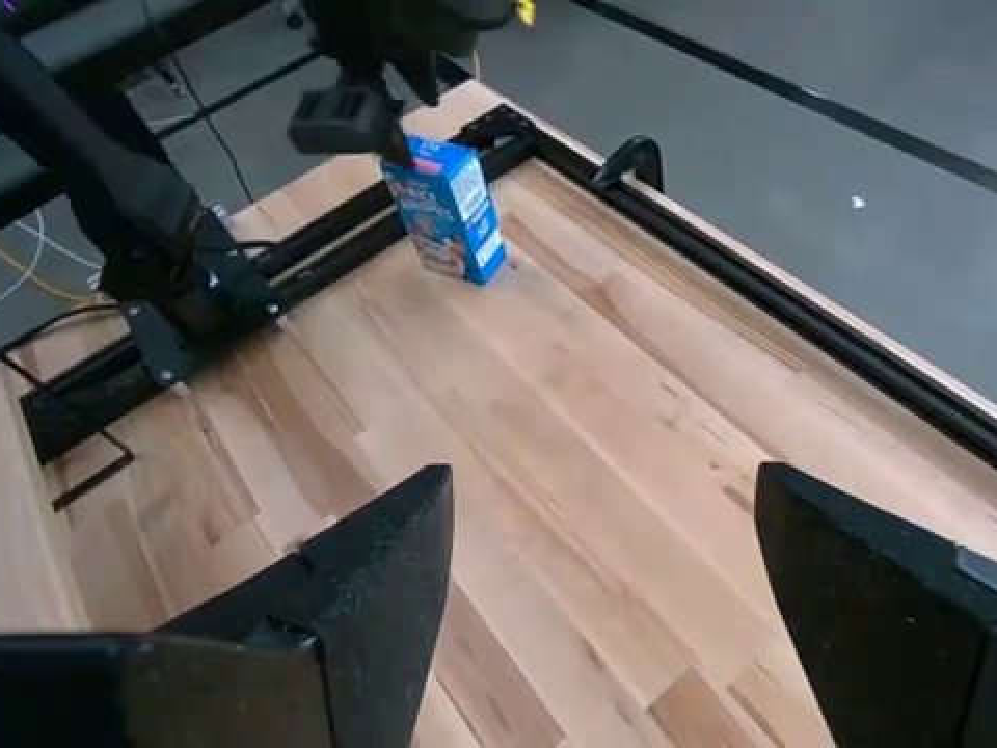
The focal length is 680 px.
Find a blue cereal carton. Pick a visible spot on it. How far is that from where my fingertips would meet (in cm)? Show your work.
Where the fingertips would meet: at (614, 491), depth ~ 10.9 cm
Blue cereal carton: at (441, 194), depth ~ 54.5 cm
Ahead = object depth - fingertip depth = 54.5 - 10.9 = 43.6 cm
Right of the fingertips ~ -9.8 cm
Down from the fingertips ~ -16.6 cm
Straight-line distance = sqrt(ahead**2 + right**2 + down**2) = sqrt(43.6**2 + (-9.8)**2 + (-16.6)**2) = 47.7 cm
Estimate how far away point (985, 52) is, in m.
2.172
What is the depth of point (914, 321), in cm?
159.0
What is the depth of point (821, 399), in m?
0.498
